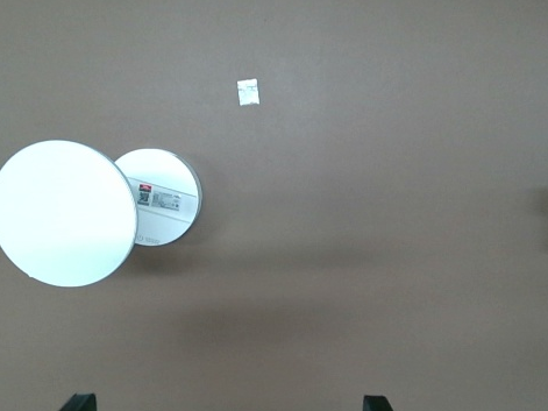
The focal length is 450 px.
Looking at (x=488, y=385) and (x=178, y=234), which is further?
(x=488, y=385)

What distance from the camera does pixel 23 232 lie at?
0.349m

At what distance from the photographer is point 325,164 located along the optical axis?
0.578 meters

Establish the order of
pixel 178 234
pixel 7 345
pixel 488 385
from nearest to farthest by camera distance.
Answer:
1. pixel 178 234
2. pixel 7 345
3. pixel 488 385

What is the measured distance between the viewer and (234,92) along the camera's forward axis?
564 millimetres

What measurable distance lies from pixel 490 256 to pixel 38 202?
1.770ft

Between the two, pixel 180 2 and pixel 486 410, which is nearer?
pixel 180 2

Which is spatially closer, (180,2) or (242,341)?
(180,2)

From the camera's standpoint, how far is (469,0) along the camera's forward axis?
0.567m

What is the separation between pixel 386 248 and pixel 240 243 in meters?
0.192

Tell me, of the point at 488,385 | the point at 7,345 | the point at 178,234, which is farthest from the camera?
the point at 488,385

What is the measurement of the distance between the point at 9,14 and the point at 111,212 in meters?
0.355

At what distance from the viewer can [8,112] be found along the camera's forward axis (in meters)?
0.551

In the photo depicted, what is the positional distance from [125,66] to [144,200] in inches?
6.48

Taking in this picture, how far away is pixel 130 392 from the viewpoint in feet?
1.949

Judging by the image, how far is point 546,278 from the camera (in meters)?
0.608

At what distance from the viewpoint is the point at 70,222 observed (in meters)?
0.350

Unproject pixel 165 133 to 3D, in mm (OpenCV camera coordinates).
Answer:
(-135, -89, 564)

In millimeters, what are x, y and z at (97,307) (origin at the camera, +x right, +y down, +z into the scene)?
(-234, 135, 581)

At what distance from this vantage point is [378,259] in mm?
593

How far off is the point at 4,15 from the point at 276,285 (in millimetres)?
468

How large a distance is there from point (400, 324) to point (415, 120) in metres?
0.267

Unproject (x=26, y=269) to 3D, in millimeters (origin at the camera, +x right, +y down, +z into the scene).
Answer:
(-200, 51, 353)
